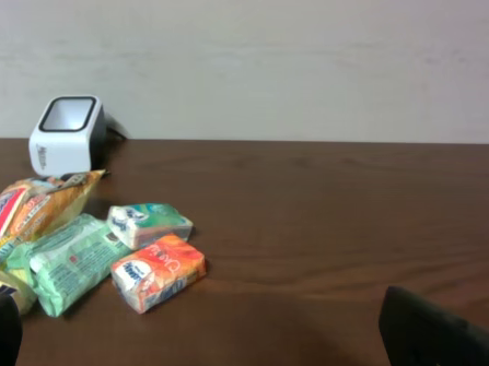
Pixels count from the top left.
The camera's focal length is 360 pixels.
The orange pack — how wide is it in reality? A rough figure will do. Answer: 49 millimeters
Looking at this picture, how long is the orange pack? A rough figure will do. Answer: 76 millimeters
